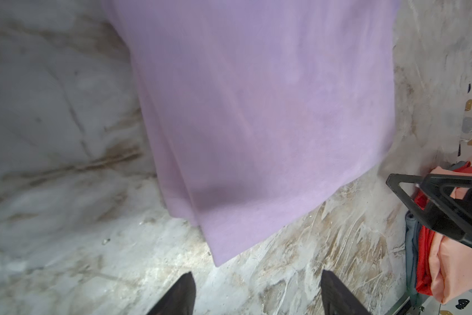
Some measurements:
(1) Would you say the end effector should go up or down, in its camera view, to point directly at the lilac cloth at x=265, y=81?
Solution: up
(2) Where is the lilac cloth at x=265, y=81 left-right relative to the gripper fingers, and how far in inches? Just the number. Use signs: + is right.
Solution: +0.2
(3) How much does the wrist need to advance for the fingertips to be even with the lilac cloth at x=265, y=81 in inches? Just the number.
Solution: 2.4
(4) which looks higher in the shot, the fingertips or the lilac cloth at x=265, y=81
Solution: the lilac cloth at x=265, y=81
